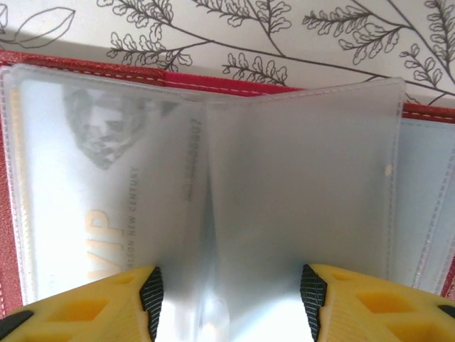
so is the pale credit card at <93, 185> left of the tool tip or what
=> yes
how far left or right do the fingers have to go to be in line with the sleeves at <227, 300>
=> left 0.2 cm
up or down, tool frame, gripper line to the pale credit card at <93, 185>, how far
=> up 3.2 cm
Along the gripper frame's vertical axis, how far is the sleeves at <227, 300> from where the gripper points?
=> down 0.7 cm
